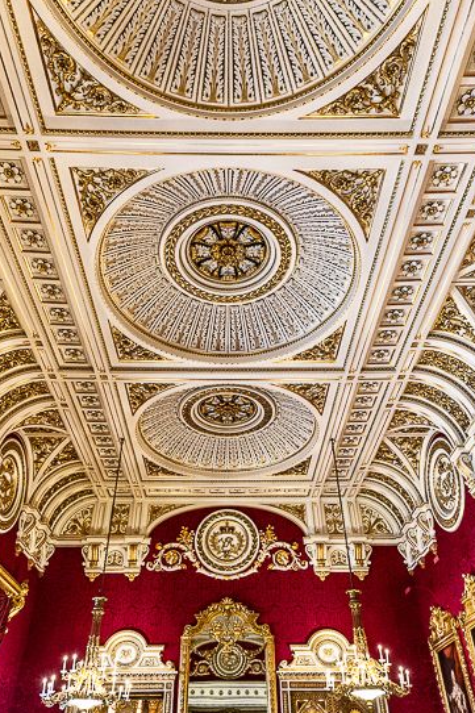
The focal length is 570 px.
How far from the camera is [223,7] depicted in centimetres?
482

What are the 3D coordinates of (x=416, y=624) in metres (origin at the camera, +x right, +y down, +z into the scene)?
(3.07, 4.60, 9.77)

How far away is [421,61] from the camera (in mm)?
4731

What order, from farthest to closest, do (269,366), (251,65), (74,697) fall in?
(269,366)
(74,697)
(251,65)

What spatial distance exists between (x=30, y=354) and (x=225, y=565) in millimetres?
5290

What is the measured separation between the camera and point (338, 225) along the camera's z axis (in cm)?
621

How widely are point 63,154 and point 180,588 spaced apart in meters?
7.66

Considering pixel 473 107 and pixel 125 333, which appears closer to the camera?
pixel 473 107

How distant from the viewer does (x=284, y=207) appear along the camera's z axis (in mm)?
6207

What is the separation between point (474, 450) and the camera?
7.64m

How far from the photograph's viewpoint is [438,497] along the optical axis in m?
9.01

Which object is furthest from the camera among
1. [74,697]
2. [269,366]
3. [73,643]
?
[73,643]

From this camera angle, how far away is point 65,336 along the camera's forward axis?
7277mm

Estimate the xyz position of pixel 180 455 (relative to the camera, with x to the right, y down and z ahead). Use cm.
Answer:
(-99, 174, 994)

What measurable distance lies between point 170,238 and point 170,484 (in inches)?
213

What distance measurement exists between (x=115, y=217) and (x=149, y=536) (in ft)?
21.5

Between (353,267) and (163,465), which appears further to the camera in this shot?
(163,465)

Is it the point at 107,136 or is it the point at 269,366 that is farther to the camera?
the point at 269,366

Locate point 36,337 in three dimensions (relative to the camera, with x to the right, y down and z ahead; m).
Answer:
(-2.57, -0.24, 7.26)

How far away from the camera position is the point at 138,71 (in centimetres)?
489

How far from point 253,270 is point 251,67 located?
2416 mm

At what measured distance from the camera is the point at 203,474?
33.6 ft

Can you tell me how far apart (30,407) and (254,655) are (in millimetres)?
5525
